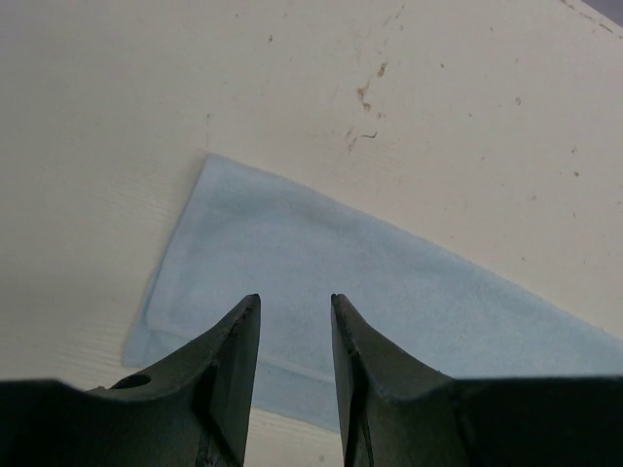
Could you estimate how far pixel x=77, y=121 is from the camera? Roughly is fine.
0.28 m
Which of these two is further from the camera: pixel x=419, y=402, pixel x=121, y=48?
pixel x=121, y=48
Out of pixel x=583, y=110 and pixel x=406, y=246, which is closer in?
pixel x=406, y=246
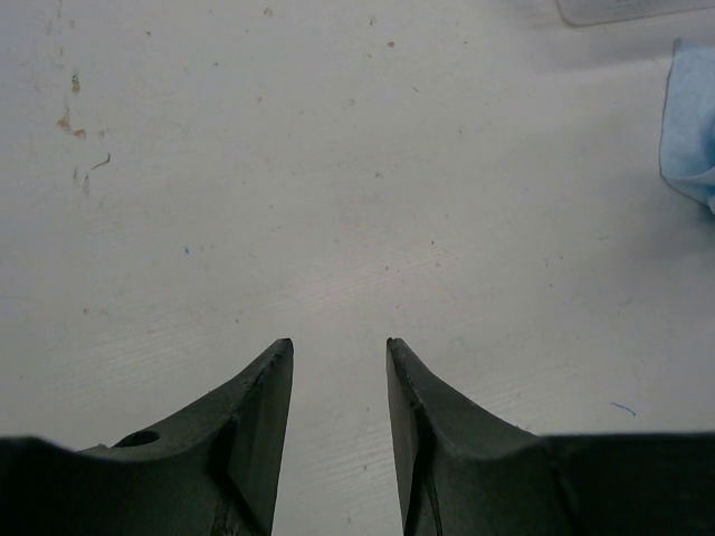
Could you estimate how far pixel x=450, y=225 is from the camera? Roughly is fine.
0.36 m
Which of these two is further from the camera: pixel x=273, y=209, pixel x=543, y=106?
pixel x=543, y=106
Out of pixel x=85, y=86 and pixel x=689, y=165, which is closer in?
pixel x=85, y=86
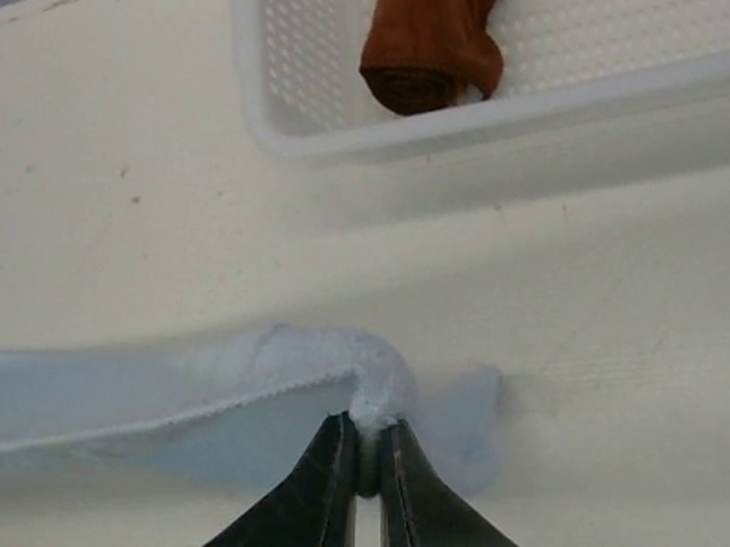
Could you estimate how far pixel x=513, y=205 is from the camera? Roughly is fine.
0.46 m
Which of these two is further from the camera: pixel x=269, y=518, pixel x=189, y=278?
pixel x=189, y=278
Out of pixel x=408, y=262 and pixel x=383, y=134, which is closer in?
pixel x=383, y=134
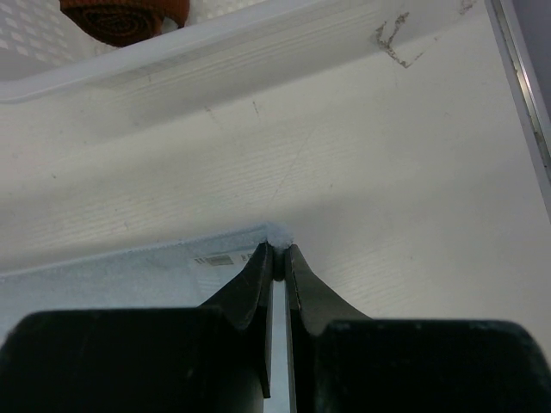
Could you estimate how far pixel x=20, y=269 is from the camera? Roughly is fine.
0.31 m
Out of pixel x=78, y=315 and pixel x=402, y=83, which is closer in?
pixel x=78, y=315
